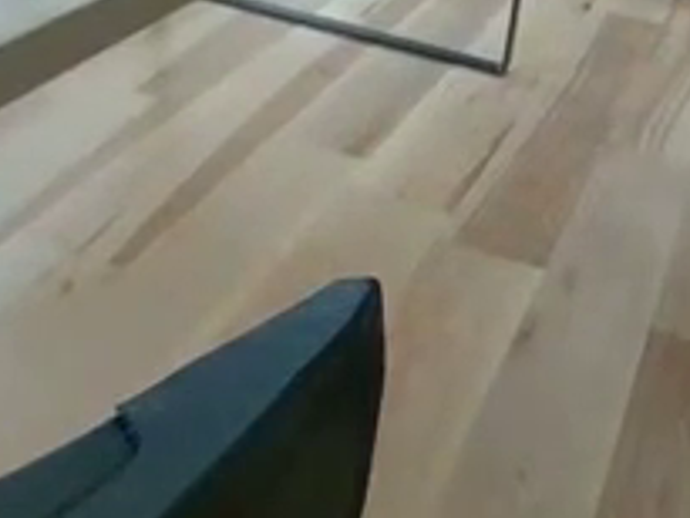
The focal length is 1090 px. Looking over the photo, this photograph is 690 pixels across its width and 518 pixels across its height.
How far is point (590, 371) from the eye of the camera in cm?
36.1

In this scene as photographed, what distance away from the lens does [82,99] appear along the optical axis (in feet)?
1.63

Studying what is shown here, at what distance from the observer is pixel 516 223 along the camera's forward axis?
0.43 meters

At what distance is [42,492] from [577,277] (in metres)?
0.35

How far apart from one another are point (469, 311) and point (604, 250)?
6.9 centimetres

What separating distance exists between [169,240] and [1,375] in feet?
0.27

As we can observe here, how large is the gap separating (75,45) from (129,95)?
28.7cm

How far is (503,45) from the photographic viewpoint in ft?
1.89

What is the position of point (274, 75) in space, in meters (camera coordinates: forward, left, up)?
(0.529, 0.032, 0.087)

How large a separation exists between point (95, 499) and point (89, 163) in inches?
15.55

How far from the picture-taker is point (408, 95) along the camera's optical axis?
1.711ft

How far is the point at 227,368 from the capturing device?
0.289 ft

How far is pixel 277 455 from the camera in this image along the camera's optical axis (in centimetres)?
8.1

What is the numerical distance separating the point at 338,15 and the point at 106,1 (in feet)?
1.25

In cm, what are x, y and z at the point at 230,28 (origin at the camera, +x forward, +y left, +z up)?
(57.0, 5.6, 11.8)

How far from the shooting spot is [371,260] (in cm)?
40.7

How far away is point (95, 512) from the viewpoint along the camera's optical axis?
67 millimetres

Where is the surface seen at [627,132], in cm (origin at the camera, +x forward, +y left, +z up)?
(50.3, -13.4, 5.9)
